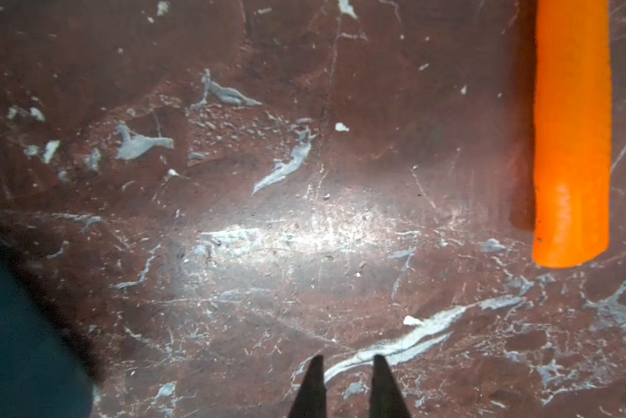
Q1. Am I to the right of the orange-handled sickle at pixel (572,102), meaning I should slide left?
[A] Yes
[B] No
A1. [B] No

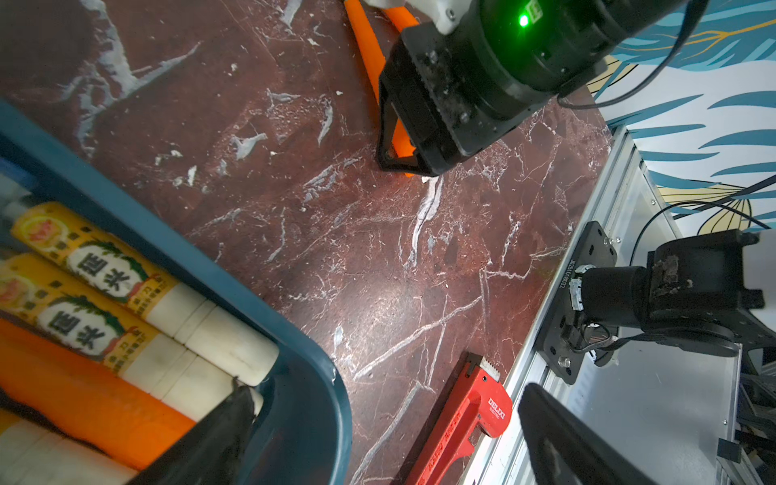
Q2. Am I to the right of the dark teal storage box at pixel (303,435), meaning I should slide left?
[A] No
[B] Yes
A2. [B] Yes

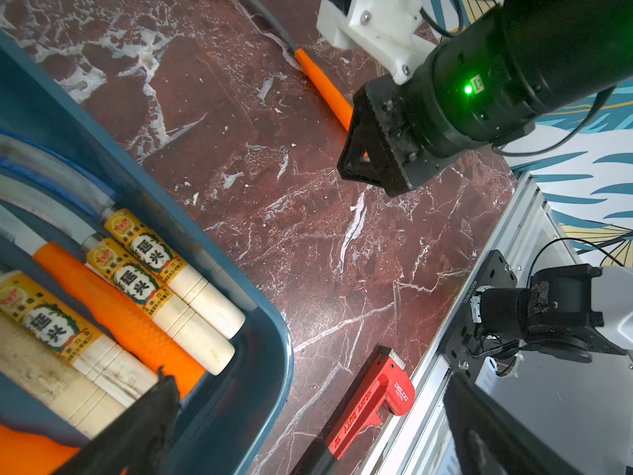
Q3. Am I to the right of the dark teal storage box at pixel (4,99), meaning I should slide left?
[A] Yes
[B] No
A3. [A] Yes

